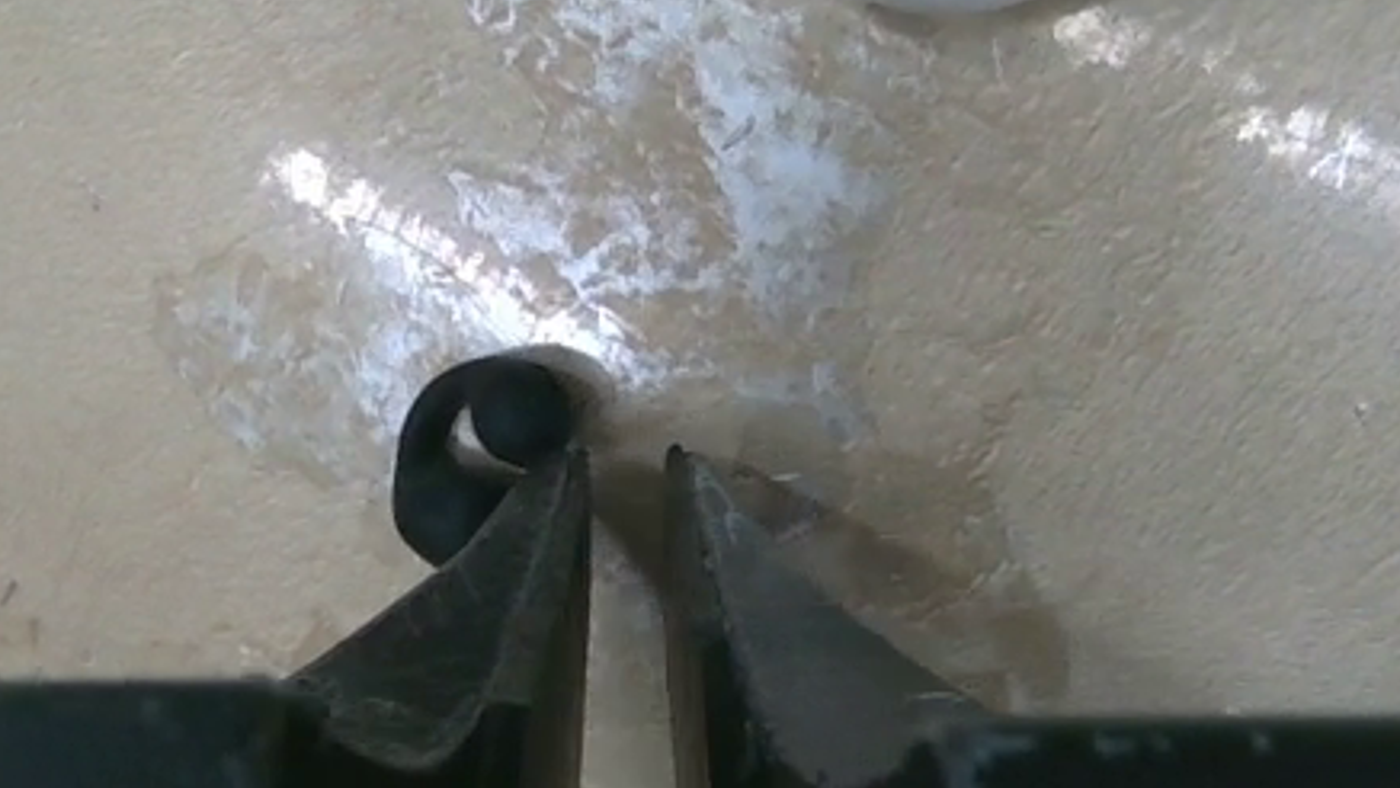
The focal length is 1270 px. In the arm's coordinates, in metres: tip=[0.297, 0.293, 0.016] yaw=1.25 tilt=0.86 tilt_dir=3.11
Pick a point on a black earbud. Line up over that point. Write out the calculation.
Black earbud: at (523, 411)
Going straight down, the gripper lands at: (638, 471)
Gap right in the picture ≈ -0.012 m
Gap up in the picture ≈ 0.009 m
Picture right, in the arm's axes = (cos(yaw), sin(yaw)) = (cos(1.25), sin(1.25)) = (0.315, 0.949)
Picture up, in the arm's axes = (-sin(yaw), cos(yaw)) = (-0.949, 0.315)
Move = gap right × picture right + gap up × picture up = -0.012 × (0.315, 0.949) + 0.009 × (-0.949, 0.315) = (-0.012, -0.009) m
Goal = tip + move = (0.297, 0.293) + (-0.012, -0.009) = (0.285, 0.284) m
Length of the move = √((-0.012)² + (-0.009)²) = 0.015 m
Lined up before the move (within 0.02 m)? 0.015 < 0.02, so yes
